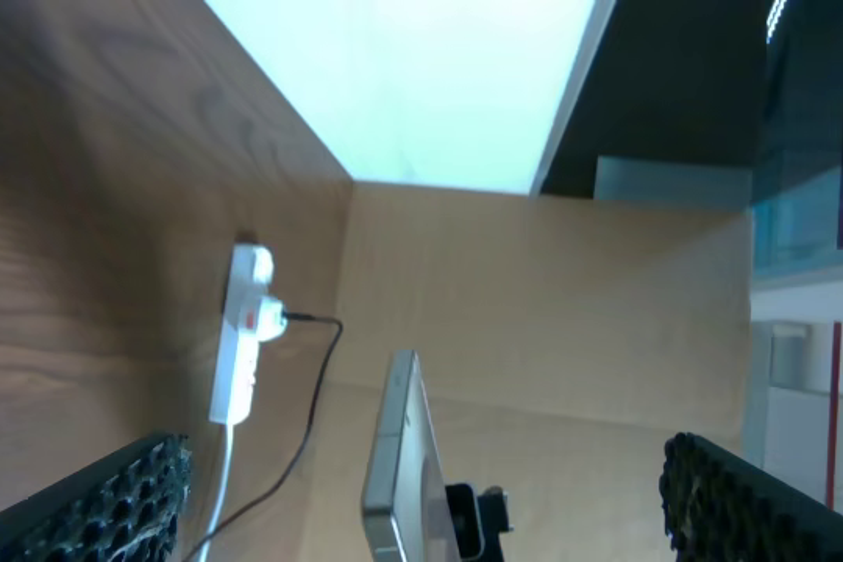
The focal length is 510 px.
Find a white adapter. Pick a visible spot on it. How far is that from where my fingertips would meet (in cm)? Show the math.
Where the fingertips would meet: at (426, 460), depth: about 9.5 cm
White adapter: at (252, 325), depth: about 56.5 cm
Forward = object depth - fingertip depth = 56.5 - 9.5 = 47.0 cm
Right of the fingertips: about -19.9 cm
Down from the fingertips: about 1.5 cm
Distance = sqrt(forward^2 + right^2 + down^2) = sqrt(47.0^2 + (-19.9)^2 + 1.5^2) = 51.1 cm
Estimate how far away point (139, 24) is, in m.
0.40
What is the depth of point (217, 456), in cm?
61.1
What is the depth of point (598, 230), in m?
0.96
